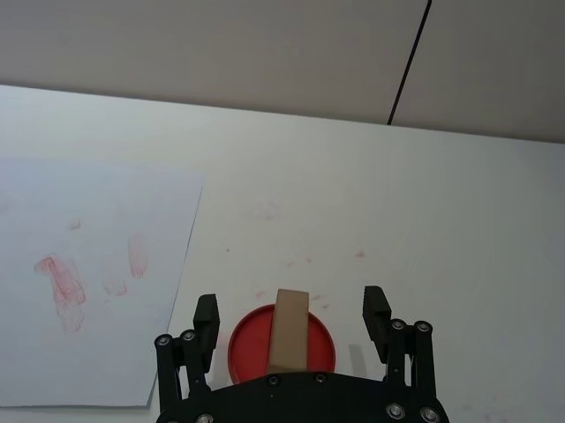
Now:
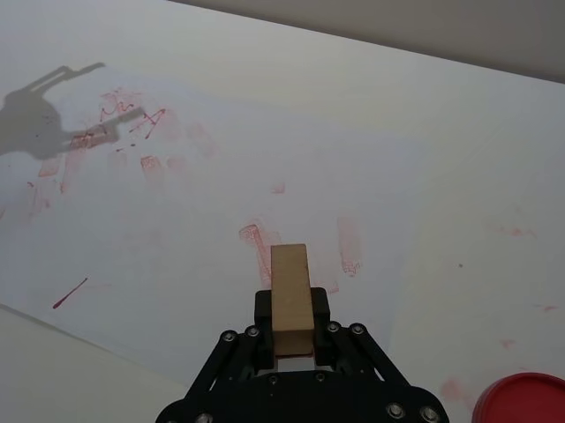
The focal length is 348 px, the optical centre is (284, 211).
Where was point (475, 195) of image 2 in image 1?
[235, 199]
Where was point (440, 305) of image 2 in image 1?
[212, 281]
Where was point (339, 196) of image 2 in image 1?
[126, 220]
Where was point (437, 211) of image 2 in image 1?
[207, 215]
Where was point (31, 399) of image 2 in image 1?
out of view
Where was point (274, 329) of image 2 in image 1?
moved
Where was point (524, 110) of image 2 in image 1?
[269, 136]
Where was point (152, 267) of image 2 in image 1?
out of view
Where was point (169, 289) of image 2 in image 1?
out of view
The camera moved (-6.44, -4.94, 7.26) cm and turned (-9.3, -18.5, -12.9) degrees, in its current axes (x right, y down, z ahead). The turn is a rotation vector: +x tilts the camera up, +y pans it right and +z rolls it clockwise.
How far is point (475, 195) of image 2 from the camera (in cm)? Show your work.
In image 1: (235, 199)
Lens distortion: small
With the camera's turn undone = (235, 199) rotated by (9.3, 18.5, 12.9) degrees = (359, 143)
Disparity in x = 359 − 475 = -116 px
Pixels from centre = 359 − 284 = 75 px
Depth = (focal length × move right − pixels from centre × move ahead) / disparity = (348 × (-6.44) − 75 × 7.26) / (-116) = (-2241.12 − 544.5) / (-116) = -2785.62 / (-116) = 24.0 cm
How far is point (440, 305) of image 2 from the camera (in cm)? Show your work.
In image 1: (212, 281)
Lens distortion: small
With the camera's turn undone = (212, 281) rotated by (9.3, 18.5, 12.9) degrees = (318, 218)
Disparity in x = 318 − 440 = -122 px
Pixels from centre = 318 − 284 = 34 px
Depth = (focal length × move right − pixels from centre × move ahead) / disparity = (348 × (-6.44) − 34 × 7.26) / (-122) = (-2241.12 − 246.84) / (-122) = -2487.96 / (-122) = 20.4 cm
